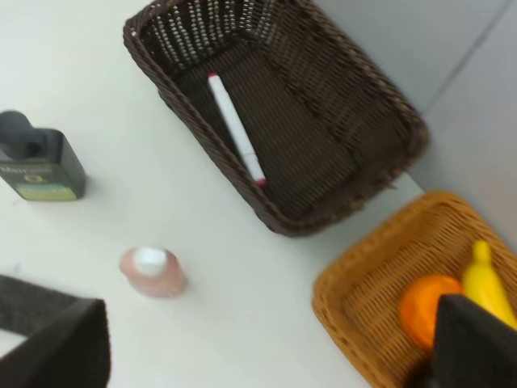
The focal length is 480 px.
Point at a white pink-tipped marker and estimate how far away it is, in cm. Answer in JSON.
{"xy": [235, 126], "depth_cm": 54.3}
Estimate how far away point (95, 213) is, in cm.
51.3
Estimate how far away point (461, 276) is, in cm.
49.8
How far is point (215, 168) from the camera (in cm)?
54.9
